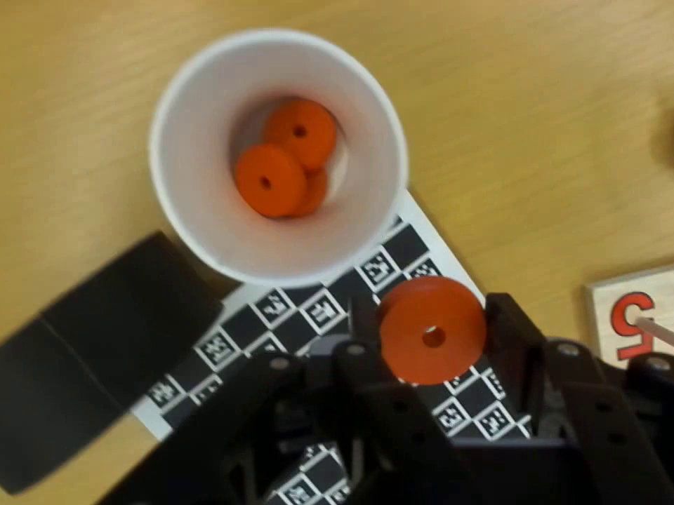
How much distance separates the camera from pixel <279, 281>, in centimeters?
18.8
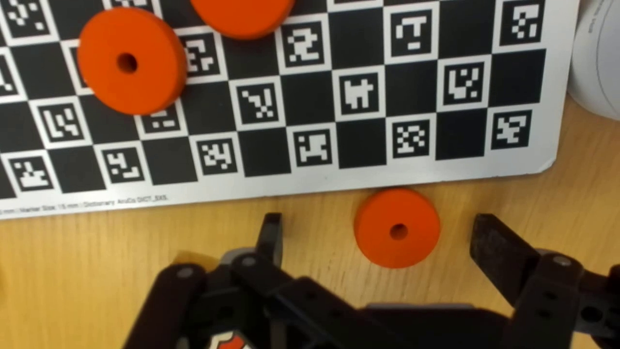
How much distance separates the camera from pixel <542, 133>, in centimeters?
14.4
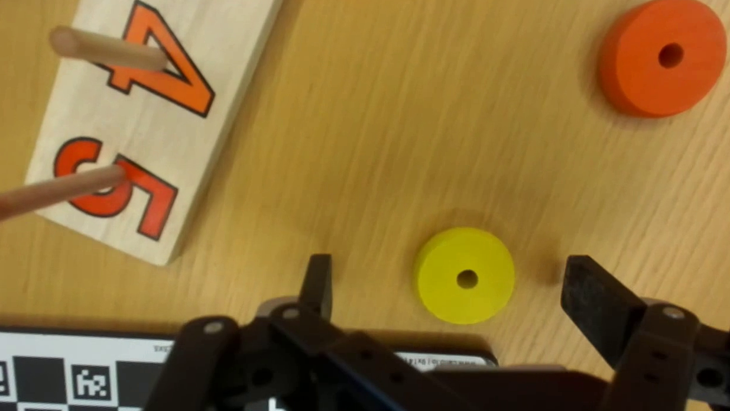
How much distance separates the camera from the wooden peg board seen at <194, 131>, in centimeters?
14.3
